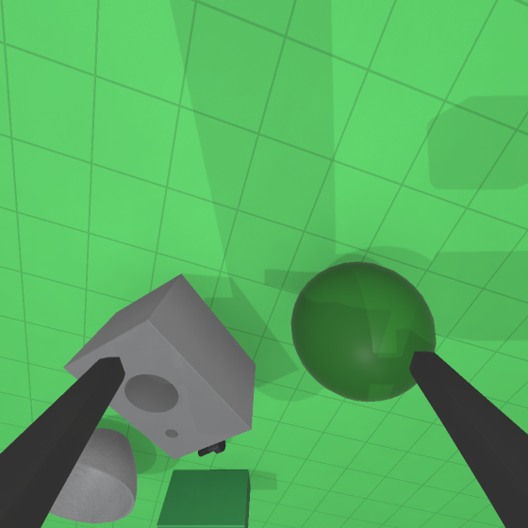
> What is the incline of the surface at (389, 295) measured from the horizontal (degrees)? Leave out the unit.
63
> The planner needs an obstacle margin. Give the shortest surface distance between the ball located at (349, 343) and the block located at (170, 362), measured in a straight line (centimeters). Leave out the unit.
4.4
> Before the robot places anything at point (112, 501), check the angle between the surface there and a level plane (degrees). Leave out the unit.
65
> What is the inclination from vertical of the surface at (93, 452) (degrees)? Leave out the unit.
23
